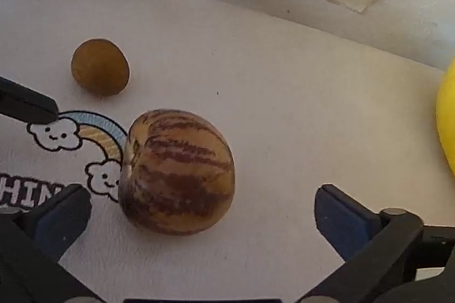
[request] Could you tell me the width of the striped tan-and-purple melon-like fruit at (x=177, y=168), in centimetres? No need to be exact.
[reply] 4 cm
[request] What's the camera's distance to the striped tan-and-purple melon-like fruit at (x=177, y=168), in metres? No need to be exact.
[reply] 0.14 m
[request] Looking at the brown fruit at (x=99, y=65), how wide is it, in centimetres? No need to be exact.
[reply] 3 cm
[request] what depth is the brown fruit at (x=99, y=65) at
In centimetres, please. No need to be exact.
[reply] 19 cm
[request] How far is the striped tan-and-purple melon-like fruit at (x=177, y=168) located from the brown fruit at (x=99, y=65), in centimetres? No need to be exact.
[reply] 7 cm
